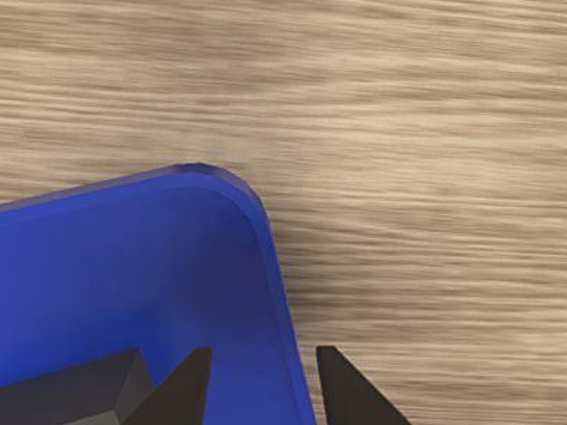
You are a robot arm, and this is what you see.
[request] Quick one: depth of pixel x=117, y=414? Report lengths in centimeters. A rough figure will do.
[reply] 15cm.
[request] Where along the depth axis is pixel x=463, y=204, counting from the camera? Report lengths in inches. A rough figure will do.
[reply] 7in.
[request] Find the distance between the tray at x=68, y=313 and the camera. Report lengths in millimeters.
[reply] 178mm.
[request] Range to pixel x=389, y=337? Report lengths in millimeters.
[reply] 192mm.
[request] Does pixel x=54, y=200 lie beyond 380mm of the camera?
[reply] No.
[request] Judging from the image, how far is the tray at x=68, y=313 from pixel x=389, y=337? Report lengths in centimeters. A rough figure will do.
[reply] 12cm.
